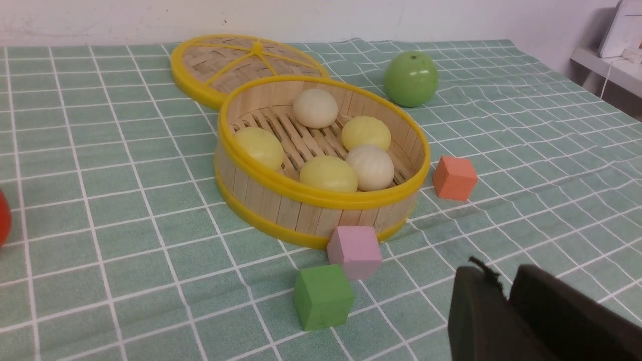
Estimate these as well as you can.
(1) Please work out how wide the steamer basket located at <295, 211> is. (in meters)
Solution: approx. 0.203 m
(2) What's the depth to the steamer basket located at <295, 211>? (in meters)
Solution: approx. 0.389 m
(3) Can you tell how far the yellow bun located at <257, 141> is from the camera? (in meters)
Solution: approx. 0.421 m
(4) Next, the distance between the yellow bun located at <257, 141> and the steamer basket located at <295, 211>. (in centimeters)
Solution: approx. 8.0 cm
